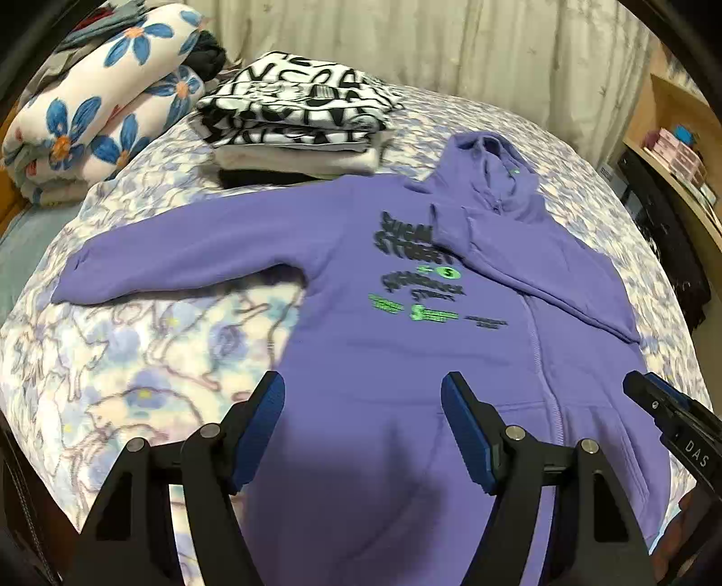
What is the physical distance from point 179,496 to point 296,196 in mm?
352

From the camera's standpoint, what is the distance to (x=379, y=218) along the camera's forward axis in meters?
0.330

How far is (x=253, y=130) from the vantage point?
319mm

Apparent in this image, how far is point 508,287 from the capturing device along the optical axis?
29.6 cm

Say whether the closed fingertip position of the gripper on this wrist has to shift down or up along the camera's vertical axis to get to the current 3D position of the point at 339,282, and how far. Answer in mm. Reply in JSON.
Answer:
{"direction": "up", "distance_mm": 55}

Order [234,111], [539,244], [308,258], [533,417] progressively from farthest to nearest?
[539,244], [234,111], [308,258], [533,417]

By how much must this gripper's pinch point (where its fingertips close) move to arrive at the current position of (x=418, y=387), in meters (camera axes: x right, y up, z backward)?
(0.047, -0.030, -0.078)

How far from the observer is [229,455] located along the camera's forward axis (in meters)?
0.063

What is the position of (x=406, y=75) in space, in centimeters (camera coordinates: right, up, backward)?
(22.3, 108.8, -96.0)

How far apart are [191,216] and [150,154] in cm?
38.7

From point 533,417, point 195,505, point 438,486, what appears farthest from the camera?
point 533,417

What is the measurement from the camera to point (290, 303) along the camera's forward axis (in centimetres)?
25.7

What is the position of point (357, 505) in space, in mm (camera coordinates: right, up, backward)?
(-1, -131, -148)

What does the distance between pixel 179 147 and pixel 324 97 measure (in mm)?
372

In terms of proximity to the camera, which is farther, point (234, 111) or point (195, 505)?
point (234, 111)

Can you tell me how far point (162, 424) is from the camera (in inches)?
6.30

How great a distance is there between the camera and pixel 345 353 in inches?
8.63

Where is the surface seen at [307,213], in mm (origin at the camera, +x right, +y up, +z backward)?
(-63, 112, -321)

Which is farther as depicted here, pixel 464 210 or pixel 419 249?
pixel 464 210

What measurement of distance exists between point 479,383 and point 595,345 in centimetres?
20.4

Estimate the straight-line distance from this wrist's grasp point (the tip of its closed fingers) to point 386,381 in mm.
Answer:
85

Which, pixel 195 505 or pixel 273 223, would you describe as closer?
pixel 195 505

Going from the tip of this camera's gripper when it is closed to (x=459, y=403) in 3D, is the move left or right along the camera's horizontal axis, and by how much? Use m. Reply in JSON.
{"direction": "right", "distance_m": 0.036}

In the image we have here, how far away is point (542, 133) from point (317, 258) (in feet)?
3.919

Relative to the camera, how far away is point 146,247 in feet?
0.851

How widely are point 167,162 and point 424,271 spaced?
53.8 centimetres

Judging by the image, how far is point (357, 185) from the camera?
0.356 metres
